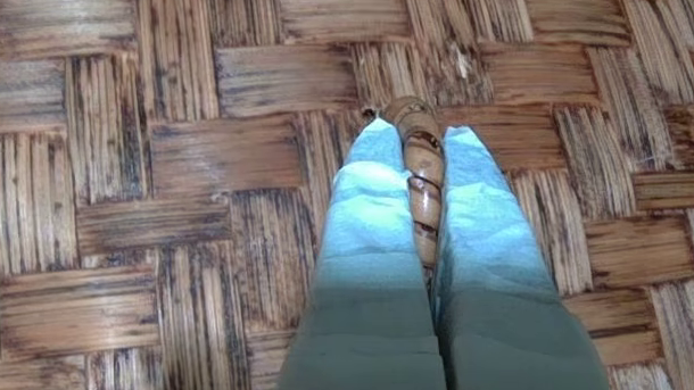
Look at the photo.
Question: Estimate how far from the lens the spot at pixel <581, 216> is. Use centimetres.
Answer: 13.5

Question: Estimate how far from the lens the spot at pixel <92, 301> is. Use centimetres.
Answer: 11.6

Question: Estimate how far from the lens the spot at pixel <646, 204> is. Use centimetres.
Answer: 14.1

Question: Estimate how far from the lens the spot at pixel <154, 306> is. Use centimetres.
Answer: 11.7

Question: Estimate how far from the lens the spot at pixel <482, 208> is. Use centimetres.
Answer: 11.1

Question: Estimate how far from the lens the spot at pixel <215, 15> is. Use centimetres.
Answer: 13.2

